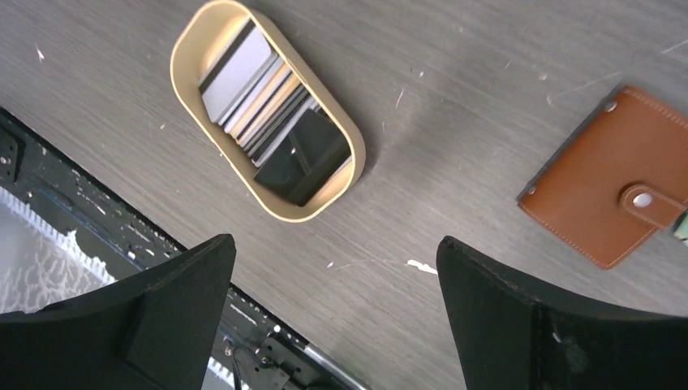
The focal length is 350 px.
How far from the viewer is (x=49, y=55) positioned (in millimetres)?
408

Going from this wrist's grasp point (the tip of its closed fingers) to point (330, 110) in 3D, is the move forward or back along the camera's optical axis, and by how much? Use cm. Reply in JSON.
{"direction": "forward", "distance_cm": 11.8}

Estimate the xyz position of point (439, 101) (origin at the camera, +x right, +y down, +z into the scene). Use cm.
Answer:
(7.9, -7.8, 27.9)

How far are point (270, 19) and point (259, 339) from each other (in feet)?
1.11

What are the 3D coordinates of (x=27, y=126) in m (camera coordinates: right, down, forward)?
(-0.413, -0.096, 0.458)

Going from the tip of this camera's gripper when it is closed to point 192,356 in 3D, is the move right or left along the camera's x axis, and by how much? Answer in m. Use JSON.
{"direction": "left", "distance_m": 0.042}

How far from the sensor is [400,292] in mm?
332

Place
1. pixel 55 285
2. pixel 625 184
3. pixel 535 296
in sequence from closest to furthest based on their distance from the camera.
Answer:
pixel 535 296, pixel 625 184, pixel 55 285

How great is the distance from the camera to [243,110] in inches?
11.91

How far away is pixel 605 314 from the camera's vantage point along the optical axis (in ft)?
0.21

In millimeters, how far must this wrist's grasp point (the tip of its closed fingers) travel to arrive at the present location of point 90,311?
94

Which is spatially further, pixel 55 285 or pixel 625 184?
pixel 55 285

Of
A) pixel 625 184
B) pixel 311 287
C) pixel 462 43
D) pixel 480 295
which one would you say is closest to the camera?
pixel 480 295

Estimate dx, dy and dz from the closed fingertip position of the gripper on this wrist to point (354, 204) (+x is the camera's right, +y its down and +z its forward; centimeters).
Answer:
(1.7, -1.3, 17.6)

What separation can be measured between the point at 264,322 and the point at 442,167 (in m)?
0.26

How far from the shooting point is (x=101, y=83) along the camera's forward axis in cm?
39.3

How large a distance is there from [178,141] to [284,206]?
152 millimetres

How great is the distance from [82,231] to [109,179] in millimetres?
98

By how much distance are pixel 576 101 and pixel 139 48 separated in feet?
1.33

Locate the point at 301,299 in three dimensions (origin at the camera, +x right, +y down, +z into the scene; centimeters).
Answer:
(-4.1, 10.6, 37.3)

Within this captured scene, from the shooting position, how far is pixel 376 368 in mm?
364

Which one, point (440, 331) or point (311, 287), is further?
point (311, 287)

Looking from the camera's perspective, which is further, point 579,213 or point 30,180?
point 30,180

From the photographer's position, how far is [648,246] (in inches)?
10.03

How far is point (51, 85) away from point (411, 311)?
1.611ft

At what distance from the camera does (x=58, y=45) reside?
399mm

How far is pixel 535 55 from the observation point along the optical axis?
249 mm
